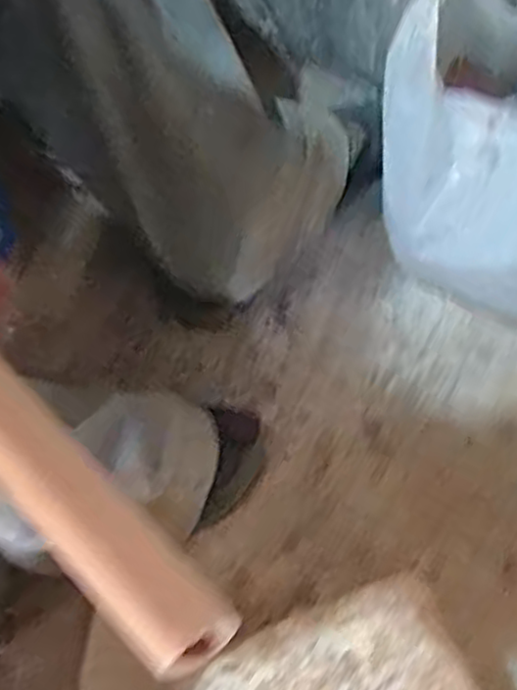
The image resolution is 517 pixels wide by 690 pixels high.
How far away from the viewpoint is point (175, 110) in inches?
21.55

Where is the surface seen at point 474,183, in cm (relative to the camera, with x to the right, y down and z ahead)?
(14.7, -10.6, 49.3)

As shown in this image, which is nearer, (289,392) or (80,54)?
(80,54)

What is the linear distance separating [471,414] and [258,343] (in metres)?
0.18

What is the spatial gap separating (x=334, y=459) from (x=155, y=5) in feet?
1.13

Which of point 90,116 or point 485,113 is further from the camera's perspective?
point 90,116

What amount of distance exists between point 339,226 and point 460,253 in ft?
0.41

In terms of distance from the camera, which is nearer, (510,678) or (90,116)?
(510,678)

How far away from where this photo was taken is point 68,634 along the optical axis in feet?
1.71

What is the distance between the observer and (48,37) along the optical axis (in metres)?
0.51

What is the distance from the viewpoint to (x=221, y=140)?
564 millimetres

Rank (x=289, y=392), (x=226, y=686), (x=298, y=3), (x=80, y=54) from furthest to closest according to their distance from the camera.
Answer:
1. (x=298, y=3)
2. (x=289, y=392)
3. (x=80, y=54)
4. (x=226, y=686)

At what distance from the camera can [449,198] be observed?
1.668 ft

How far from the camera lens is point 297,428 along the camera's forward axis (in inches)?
22.49

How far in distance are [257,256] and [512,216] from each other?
0.649 ft

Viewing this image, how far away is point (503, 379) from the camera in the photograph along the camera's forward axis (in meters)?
0.56

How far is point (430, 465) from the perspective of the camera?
540 millimetres

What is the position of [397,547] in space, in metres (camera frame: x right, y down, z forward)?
(0.106, 0.154, 0.519)

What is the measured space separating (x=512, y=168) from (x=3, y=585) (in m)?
0.47

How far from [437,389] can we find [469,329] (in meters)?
0.06

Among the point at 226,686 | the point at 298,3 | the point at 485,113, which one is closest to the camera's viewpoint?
the point at 226,686

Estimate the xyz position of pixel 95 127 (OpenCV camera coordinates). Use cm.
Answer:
(-10.8, -14.4, 53.5)

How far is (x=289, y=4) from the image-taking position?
65.6 centimetres
